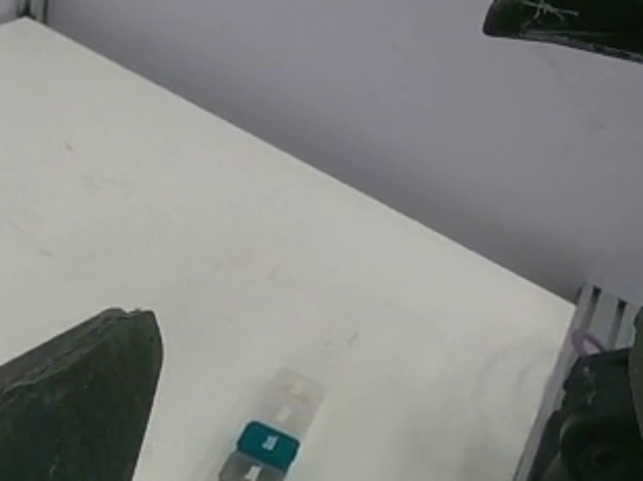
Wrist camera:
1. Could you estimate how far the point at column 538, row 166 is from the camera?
0.814 metres.
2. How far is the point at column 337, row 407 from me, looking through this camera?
0.632 metres.
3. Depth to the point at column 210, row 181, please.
0.805 metres.
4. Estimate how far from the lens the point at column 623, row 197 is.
0.791 metres.
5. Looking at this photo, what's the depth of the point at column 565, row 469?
0.545 metres.
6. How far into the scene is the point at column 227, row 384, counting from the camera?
0.620 metres.
